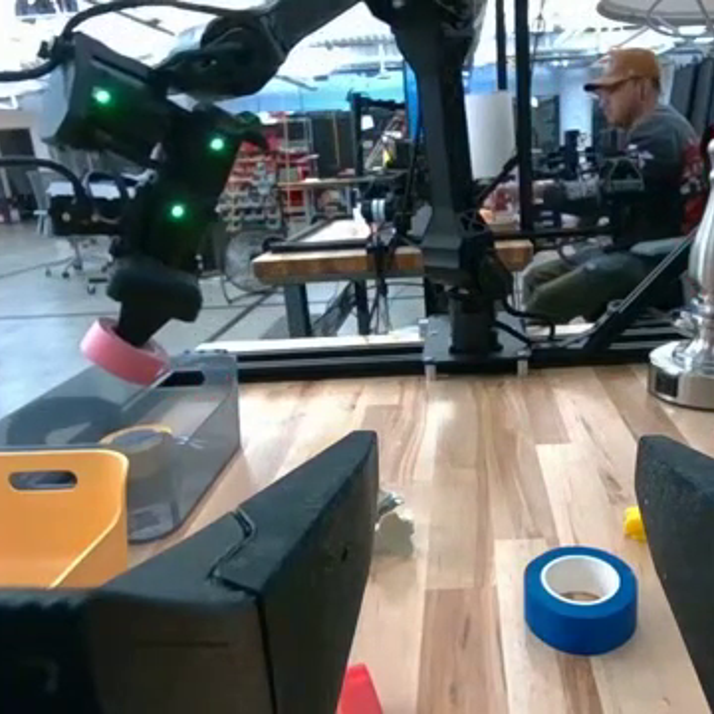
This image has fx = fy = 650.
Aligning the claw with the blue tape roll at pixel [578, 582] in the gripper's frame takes 6.5 cm to the right and 20.2 cm down.
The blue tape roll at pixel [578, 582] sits 30.8 cm from the gripper's fingertips.
